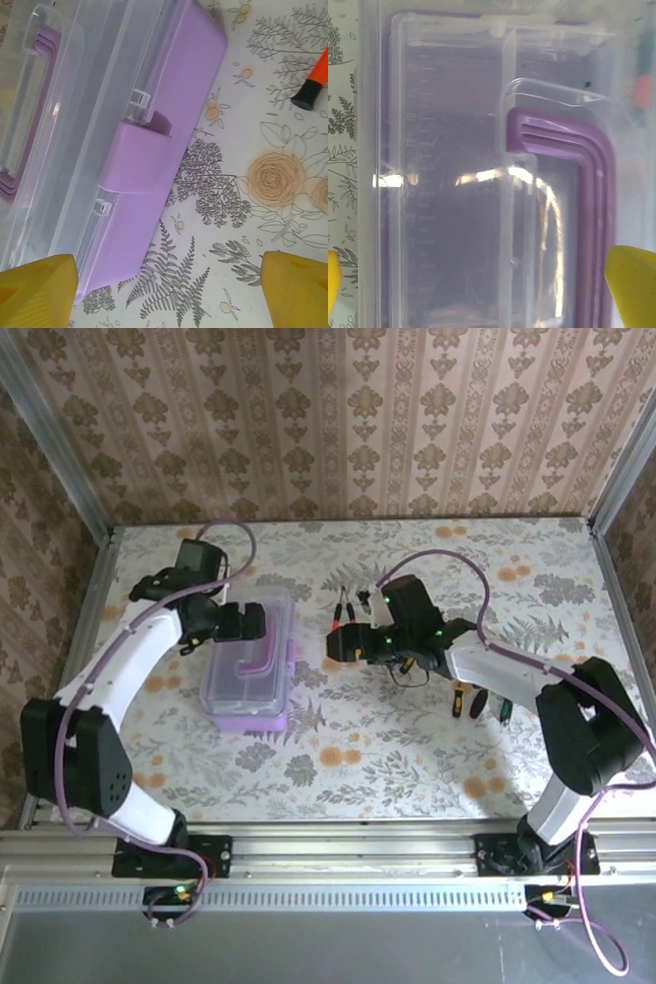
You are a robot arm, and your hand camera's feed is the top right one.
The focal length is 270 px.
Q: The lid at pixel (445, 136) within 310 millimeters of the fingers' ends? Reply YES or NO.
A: YES.
